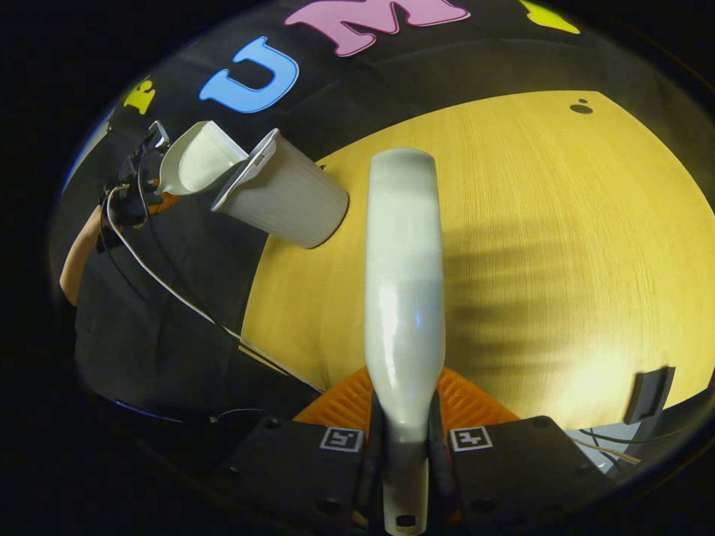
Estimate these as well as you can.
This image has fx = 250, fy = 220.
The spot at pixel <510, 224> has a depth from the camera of 269 mm.
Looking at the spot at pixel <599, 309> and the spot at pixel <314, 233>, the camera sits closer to the spot at pixel <599, 309>.
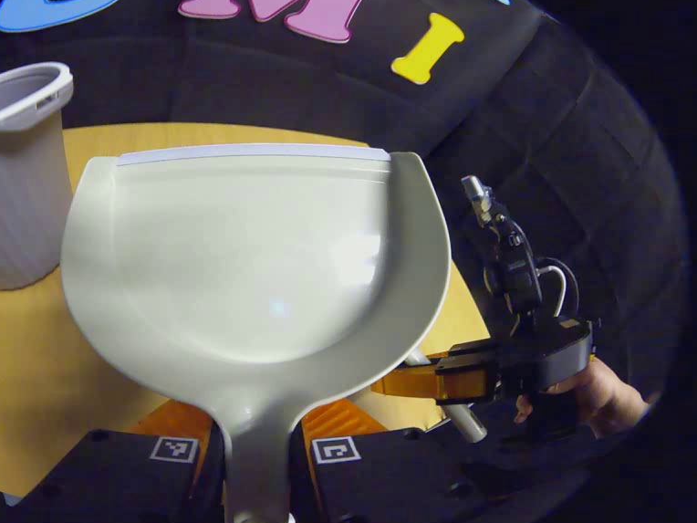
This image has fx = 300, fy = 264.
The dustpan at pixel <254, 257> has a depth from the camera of 141 mm.
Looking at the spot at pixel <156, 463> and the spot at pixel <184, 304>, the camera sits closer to the spot at pixel <156, 463>.
